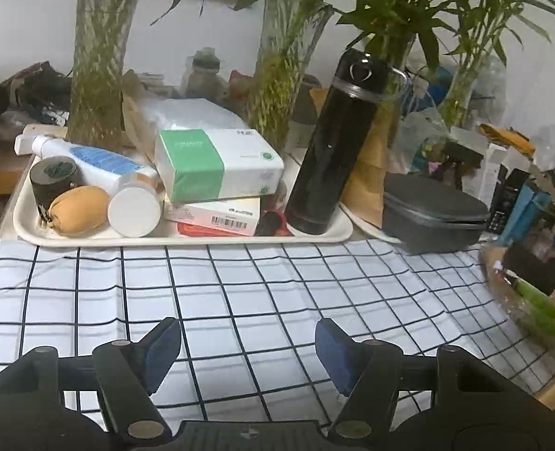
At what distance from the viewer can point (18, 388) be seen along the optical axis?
0.197 feet

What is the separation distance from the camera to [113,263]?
313mm

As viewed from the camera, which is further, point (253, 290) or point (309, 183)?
point (309, 183)

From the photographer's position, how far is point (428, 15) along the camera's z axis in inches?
19.41

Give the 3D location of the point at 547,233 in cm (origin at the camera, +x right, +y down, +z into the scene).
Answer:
(55.0, 0.7, 55.2)

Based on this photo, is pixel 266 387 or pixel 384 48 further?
pixel 384 48

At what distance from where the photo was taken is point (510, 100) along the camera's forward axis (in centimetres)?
120.3

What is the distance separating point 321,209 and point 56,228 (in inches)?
12.52

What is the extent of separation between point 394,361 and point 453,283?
44.5 centimetres

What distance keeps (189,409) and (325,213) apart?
30.7cm

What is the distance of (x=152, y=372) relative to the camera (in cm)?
10.1

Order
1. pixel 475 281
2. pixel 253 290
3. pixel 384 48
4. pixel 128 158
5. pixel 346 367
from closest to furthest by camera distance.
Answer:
pixel 346 367
pixel 253 290
pixel 128 158
pixel 475 281
pixel 384 48

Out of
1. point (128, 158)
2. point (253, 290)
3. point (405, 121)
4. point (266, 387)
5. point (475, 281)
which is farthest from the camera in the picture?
point (405, 121)

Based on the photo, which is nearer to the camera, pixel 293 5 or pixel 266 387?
pixel 266 387

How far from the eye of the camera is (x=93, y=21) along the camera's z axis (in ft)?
1.119

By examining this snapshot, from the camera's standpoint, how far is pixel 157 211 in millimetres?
332

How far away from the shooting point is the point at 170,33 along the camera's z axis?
833 millimetres

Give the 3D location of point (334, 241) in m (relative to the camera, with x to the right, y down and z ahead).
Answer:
(0.073, 0.021, 0.447)

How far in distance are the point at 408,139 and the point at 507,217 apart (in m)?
0.280

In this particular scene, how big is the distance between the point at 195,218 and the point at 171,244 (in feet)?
0.167

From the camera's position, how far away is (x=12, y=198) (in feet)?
1.103

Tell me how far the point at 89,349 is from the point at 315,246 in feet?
0.972

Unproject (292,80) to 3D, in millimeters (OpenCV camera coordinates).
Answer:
(25, -212, 482)
